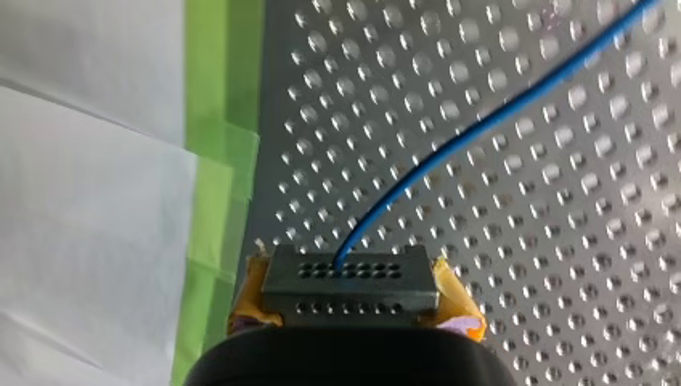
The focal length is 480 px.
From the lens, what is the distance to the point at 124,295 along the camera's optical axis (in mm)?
401

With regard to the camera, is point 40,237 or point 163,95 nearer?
point 163,95

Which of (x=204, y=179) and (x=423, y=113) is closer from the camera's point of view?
(x=423, y=113)

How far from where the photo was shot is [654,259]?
262 millimetres

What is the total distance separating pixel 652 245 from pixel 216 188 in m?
0.263

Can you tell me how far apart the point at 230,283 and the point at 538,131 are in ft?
0.758

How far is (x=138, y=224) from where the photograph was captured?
0.365 m

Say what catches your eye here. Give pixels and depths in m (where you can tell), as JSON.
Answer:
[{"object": "dark grey rectangular connector", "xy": [350, 282], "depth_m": 0.117}, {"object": "thin blue cable", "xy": [484, 123]}]

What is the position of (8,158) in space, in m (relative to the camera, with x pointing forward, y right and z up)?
(0.384, -0.265, 0.038)

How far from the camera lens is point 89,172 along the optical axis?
363mm

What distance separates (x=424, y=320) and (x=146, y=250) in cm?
30.7

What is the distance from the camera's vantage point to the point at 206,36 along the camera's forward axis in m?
0.290

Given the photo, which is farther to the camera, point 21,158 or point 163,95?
point 21,158

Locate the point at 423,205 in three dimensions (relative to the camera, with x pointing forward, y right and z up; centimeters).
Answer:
(28.9, 4.8, 0.1)

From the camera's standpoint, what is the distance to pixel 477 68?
0.253 m

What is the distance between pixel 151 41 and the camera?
302 millimetres

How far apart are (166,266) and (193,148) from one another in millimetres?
103

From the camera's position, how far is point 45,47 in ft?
1.092
